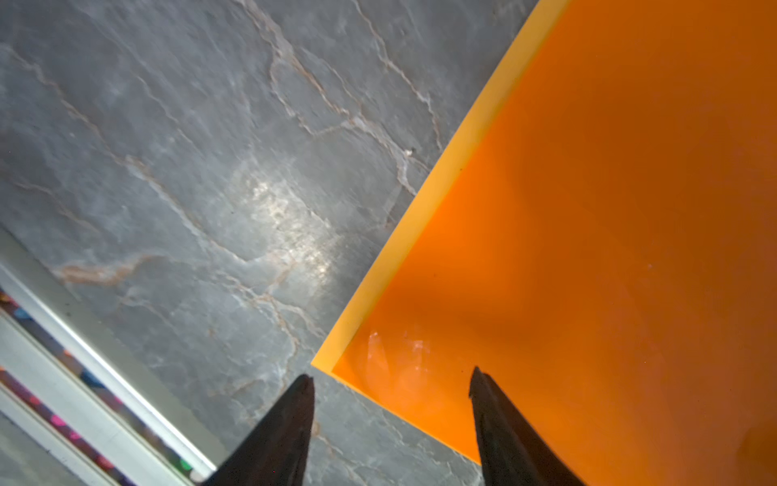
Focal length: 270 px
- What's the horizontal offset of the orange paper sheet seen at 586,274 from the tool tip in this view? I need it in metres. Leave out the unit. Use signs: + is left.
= -0.081
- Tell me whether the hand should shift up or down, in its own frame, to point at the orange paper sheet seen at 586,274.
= up
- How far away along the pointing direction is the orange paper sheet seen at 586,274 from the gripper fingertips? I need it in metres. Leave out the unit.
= 0.030
